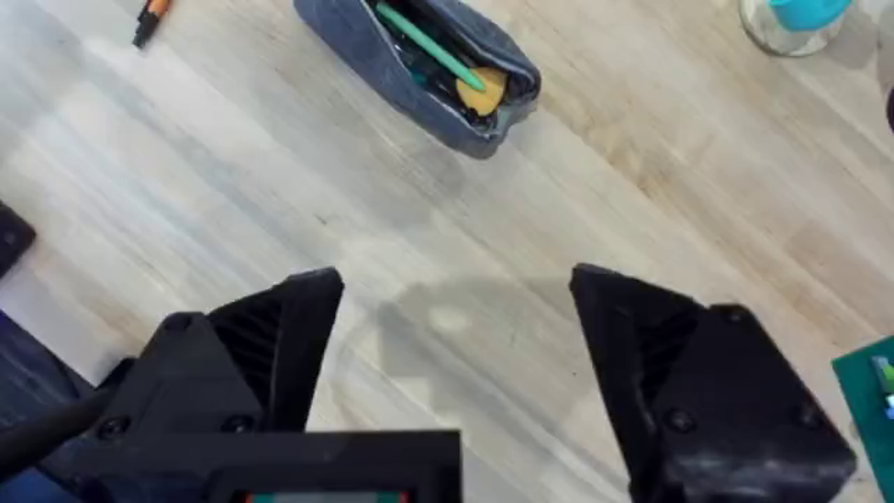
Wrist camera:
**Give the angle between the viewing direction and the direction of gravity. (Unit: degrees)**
about 2°

